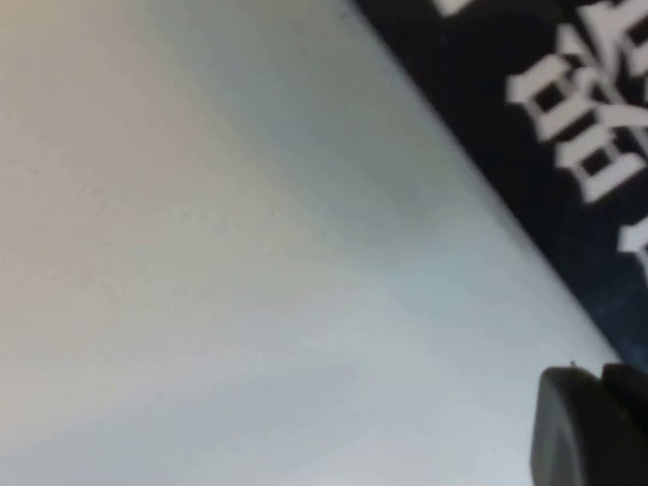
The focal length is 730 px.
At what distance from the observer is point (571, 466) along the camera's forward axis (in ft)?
0.308

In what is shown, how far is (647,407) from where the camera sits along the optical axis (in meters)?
0.097

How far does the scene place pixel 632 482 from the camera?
80mm

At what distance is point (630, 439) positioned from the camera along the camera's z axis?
0.291 feet

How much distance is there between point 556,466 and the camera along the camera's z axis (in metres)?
0.102

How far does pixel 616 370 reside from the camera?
0.111 m

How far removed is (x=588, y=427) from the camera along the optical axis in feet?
0.301

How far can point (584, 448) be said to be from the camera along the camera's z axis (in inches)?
3.46
